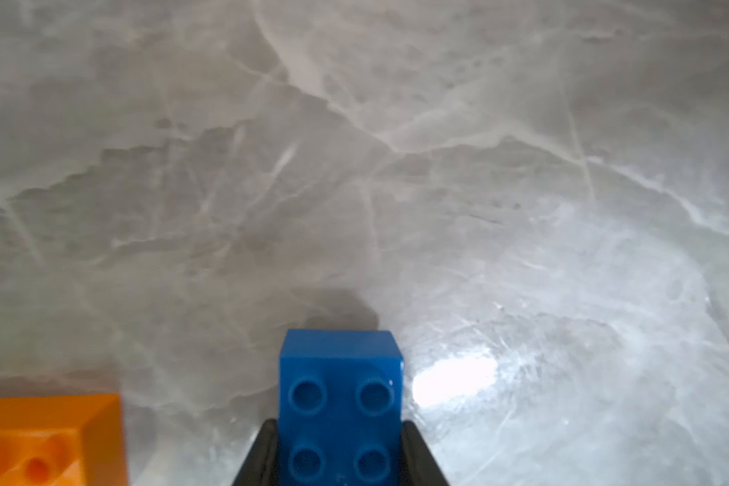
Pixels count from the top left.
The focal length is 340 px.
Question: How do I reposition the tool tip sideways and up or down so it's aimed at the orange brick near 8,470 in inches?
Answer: left 3.5 inches, then down 0.1 inches

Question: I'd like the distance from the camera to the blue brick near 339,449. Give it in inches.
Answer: roughly 3.3 inches

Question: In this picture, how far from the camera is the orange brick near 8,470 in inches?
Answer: roughly 3.6 inches

